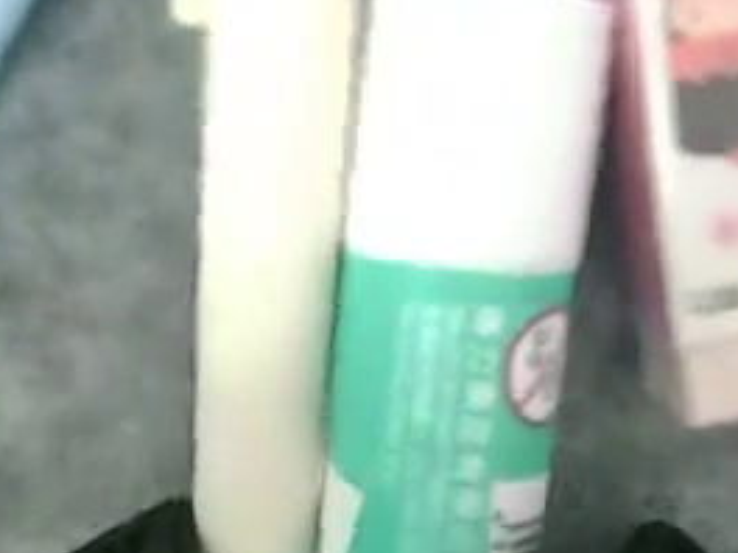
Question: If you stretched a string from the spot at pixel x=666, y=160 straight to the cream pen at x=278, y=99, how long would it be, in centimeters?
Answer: about 3.4 cm

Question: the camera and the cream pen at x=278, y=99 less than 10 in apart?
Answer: yes

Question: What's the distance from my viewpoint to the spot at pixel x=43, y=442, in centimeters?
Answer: about 12.4 cm

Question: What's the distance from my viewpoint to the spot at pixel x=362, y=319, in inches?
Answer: about 4.4 in

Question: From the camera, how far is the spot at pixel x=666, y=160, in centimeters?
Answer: about 11.0 cm

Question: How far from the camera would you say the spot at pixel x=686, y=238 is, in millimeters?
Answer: about 111 mm

